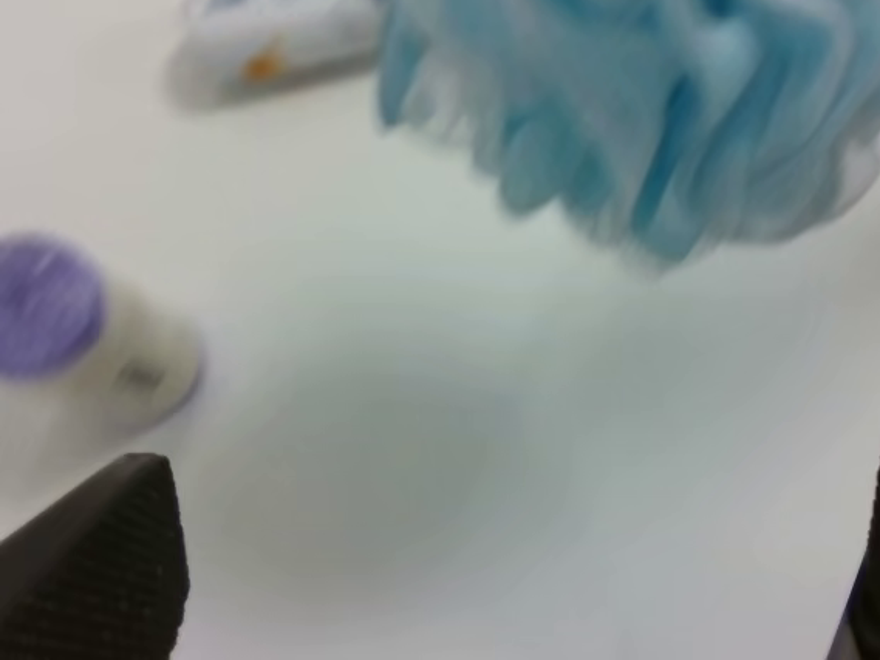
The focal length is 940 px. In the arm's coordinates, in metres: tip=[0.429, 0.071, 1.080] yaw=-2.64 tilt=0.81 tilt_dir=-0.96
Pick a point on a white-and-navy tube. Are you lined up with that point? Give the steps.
White-and-navy tube: at (286, 27)
Going straight down, the gripper lands at: (607, 629)
Offset right in the image ≈ -0.137 m
Offset up in the image ≈ 0.288 m
Image right, in the arm's axes = (cos(yaw), sin(yaw)) = (cos(-2.64), sin(-2.64)) = (-0.877, -0.481)
Image up, in the arm's axes = (-sin(yaw), cos(yaw)) = (0.481, -0.877)
Move = offset right × image right + offset up × image up = -0.137 × (-0.877, -0.481) + 0.288 × (0.481, -0.877) = (0.259, -0.187) m
New position = tip + move = (0.429, 0.071) + (0.259, -0.187) = (0.688, -0.116) m
Distance to move = √(0.259² + (-0.187)²) = 0.319 m
Lined up (within 0.02 m)? 0.319 ≥ 0.02, so no
